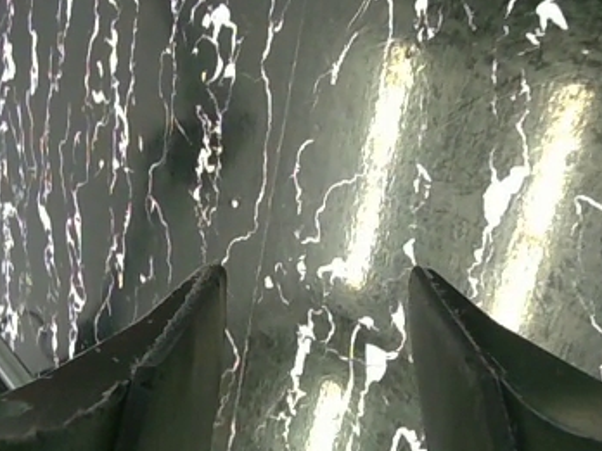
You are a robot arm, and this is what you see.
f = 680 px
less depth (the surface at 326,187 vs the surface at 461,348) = surface at 461,348
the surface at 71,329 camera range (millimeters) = 579
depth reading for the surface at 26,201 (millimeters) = 608
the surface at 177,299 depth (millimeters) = 126
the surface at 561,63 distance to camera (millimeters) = 235
